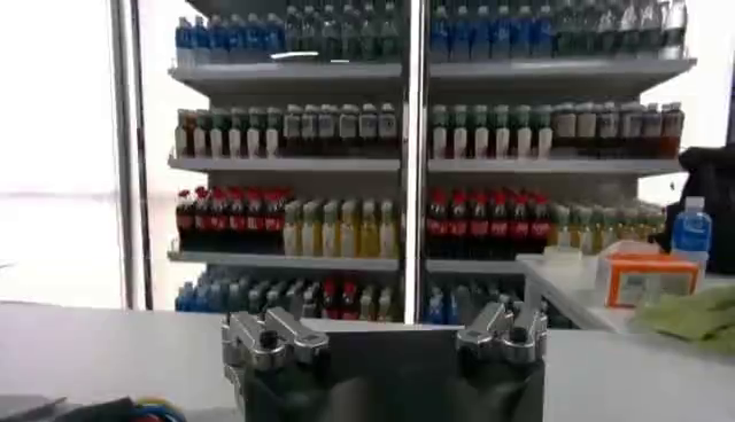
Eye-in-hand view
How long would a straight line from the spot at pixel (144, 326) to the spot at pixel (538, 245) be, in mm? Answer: 1210 millimetres.
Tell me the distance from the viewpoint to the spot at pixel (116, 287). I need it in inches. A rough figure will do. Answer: 88 inches.
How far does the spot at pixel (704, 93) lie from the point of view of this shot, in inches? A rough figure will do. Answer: 66 inches.
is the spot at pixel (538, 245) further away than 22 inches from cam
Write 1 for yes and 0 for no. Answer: 1
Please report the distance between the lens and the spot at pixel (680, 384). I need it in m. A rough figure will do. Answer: 0.46 metres.
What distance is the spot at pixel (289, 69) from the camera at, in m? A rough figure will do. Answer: 1.38 metres.
